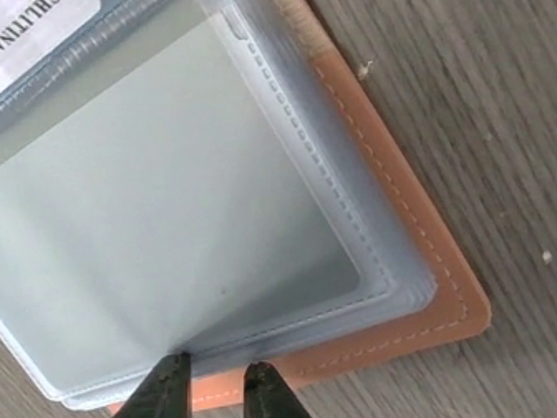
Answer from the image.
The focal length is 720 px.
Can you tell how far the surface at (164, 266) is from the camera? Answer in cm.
About 12.9 cm.
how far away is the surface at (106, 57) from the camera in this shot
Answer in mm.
Around 117 mm.
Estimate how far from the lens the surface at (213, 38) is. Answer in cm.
It's about 10.8 cm away.
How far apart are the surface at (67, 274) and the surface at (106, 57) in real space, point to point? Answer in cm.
Straight line: 4.6 cm.
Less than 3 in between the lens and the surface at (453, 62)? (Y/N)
N
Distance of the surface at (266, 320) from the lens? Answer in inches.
It's about 5.0 in away.
